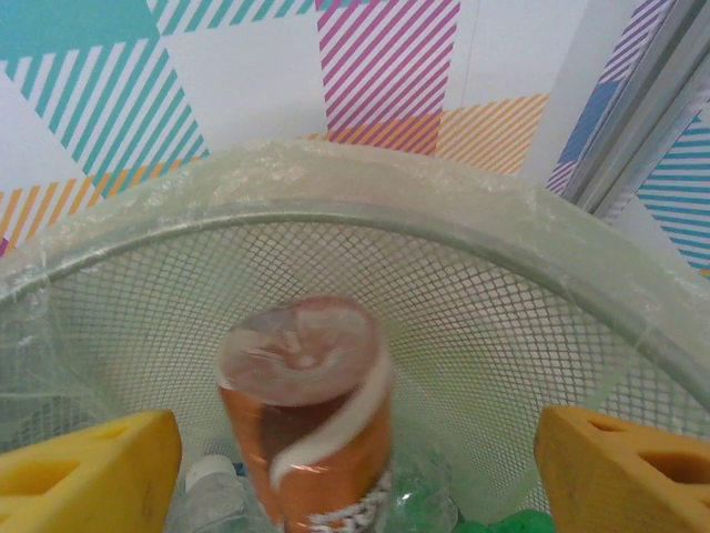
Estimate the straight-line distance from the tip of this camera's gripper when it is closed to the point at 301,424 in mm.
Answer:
51

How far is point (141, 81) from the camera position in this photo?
0.26 m

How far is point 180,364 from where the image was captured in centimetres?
17.8

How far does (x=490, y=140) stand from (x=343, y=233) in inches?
10.78

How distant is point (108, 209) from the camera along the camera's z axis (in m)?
0.13

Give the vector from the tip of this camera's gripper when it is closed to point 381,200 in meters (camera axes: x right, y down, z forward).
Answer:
(0.008, -0.055, 0.034)

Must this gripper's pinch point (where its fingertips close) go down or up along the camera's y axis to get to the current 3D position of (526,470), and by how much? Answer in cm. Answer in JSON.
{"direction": "down", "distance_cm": 5.2}

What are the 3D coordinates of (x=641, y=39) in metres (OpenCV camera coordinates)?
(0.211, -0.165, 0.312)

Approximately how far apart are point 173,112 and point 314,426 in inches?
9.06

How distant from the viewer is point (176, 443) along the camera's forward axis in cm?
9.3

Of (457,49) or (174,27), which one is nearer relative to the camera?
(174,27)

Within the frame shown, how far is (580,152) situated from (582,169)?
0.02m

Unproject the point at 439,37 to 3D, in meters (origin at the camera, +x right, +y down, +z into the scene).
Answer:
(0.058, -0.147, 0.277)

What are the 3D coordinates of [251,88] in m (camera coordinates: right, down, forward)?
(-0.063, -0.115, 0.277)

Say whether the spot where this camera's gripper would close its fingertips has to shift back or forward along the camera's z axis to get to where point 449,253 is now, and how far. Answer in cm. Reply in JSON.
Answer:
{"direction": "forward", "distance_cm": 4.0}

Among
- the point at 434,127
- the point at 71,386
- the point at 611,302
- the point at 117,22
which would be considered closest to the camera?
the point at 611,302

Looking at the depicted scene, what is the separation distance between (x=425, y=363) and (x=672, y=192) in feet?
1.00

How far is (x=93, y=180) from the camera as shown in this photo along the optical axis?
31.1cm

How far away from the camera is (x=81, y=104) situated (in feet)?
0.86

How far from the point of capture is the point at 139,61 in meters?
0.25

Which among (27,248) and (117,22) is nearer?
(27,248)

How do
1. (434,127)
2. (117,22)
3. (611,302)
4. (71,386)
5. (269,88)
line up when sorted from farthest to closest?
(434,127) > (269,88) > (117,22) > (71,386) > (611,302)

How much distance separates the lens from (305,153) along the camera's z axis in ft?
0.41

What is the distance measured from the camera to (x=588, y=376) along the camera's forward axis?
130 mm

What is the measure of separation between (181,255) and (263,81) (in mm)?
176

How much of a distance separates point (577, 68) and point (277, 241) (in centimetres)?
29.7

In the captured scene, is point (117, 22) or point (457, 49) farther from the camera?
point (457, 49)
